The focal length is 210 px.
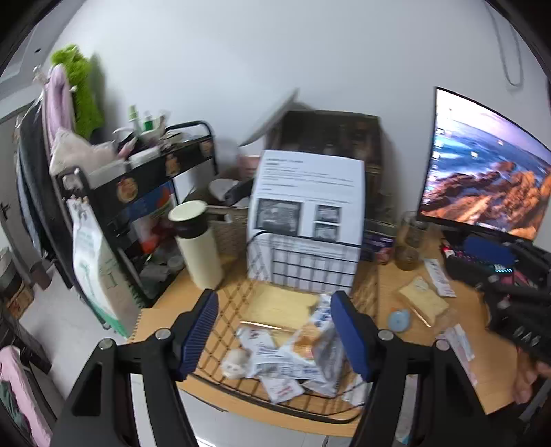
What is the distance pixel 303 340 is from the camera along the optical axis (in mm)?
242

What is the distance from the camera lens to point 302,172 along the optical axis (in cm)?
41.2

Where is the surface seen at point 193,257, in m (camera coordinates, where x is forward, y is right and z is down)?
(0.366, -0.146, 0.043)

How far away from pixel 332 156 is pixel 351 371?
41.2cm

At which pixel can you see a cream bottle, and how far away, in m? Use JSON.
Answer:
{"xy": [200, 248], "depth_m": 0.358}

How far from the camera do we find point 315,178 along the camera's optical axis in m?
0.404

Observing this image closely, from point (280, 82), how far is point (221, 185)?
1.130ft

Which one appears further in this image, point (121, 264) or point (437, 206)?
point (437, 206)

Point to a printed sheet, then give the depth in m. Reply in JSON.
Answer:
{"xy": [308, 203], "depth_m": 0.394}

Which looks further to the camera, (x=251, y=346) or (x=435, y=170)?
(x=435, y=170)

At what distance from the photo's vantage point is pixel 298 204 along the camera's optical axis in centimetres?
39.8

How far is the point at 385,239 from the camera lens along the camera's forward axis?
419 millimetres

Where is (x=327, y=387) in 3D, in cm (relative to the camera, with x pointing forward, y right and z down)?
(22.9, 7.5, 21.2)

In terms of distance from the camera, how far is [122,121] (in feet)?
2.283

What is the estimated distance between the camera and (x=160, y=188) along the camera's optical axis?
0.628 metres

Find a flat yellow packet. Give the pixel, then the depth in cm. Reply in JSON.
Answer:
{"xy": [279, 306], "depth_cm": 33.0}

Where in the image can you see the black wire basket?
(303, 266)

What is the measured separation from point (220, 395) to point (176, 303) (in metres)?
0.218

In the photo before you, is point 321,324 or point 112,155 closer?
point 321,324

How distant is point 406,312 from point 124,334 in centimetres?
58.7

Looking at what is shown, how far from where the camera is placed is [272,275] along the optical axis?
431mm
